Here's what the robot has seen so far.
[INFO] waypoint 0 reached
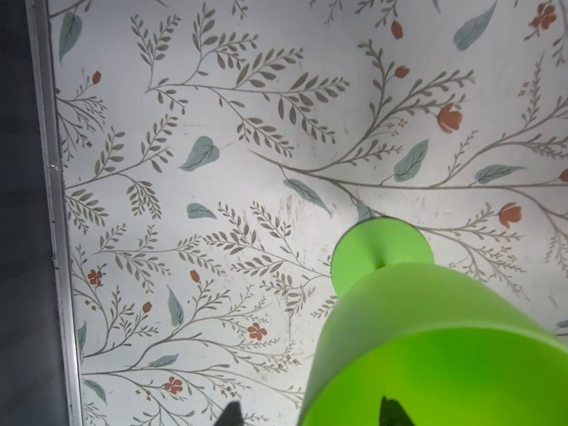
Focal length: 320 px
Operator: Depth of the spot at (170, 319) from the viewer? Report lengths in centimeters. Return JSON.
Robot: {"value_cm": 26.4}
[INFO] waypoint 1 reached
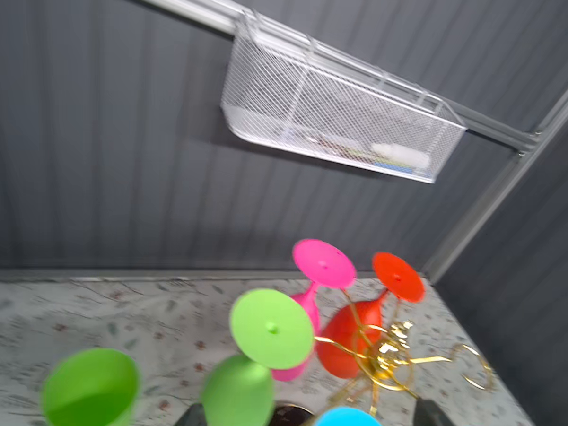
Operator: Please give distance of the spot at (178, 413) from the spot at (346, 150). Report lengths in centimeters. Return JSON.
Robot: {"value_cm": 45.9}
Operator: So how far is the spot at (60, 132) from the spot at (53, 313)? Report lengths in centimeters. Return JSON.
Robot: {"value_cm": 26.9}
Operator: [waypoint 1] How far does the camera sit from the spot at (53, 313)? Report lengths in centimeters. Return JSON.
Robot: {"value_cm": 54.0}
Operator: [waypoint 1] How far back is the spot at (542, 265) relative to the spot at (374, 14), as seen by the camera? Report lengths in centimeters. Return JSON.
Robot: {"value_cm": 22.2}
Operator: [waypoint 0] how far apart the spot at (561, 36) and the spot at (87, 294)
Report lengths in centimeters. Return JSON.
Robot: {"value_cm": 38.0}
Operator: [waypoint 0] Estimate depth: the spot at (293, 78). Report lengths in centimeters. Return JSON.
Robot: {"value_cm": 22.1}
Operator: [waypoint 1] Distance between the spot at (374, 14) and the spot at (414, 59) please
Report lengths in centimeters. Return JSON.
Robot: {"value_cm": 11.6}
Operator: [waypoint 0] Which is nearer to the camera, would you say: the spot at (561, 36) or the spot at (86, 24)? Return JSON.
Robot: {"value": "spot at (561, 36)"}
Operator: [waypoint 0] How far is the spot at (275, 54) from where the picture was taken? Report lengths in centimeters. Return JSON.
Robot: {"value_cm": 22.1}
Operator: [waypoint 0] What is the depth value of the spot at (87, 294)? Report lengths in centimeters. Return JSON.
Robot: {"value_cm": 27.5}
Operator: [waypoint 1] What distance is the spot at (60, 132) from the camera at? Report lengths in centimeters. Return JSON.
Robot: {"value_cm": 49.3}
